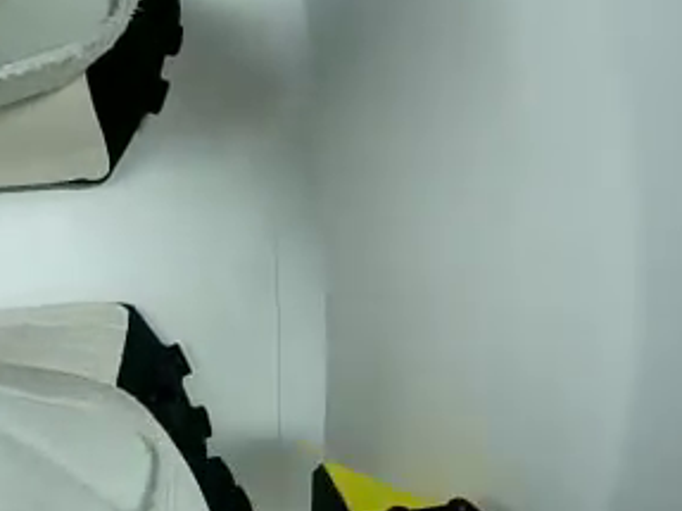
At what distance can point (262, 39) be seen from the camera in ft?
0.469

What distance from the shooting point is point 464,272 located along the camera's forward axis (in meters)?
0.093

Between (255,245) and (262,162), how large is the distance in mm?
24

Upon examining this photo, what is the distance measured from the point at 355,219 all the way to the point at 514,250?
57mm

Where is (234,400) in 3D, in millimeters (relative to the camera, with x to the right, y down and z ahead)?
(-29, 41, 136)

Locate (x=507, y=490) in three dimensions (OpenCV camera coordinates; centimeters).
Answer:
(3.1, 4.0, 7.9)

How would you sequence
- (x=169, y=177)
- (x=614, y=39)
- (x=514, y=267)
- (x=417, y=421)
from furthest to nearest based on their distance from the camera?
(x=169, y=177), (x=417, y=421), (x=514, y=267), (x=614, y=39)

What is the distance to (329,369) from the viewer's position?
0.478ft

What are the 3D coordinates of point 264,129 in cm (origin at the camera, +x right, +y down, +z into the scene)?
(-2.1, -3.7, 14.2)

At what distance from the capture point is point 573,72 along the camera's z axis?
0.064 meters

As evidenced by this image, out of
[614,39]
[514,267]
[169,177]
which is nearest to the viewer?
[614,39]

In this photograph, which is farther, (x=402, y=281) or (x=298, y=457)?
(x=298, y=457)

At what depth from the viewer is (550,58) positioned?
68mm

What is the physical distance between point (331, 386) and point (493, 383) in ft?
0.223

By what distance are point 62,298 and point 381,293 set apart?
0.275 feet

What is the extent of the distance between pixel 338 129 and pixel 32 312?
97 mm

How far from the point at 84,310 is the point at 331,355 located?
0.071 metres

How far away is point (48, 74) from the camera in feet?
0.258

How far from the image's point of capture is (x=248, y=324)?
0.139 m

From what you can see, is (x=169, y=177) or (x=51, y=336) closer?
(x=51, y=336)

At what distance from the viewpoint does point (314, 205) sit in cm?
14.7

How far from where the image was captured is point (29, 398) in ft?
0.229

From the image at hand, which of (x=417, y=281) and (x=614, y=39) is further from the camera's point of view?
(x=417, y=281)
